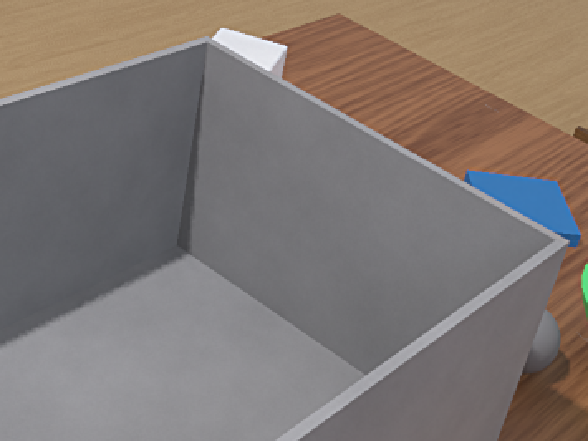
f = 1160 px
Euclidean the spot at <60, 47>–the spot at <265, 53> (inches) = 62
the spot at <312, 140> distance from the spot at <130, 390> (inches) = 5
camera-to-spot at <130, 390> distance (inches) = 20
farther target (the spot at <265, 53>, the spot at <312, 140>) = spot at <265, 53>
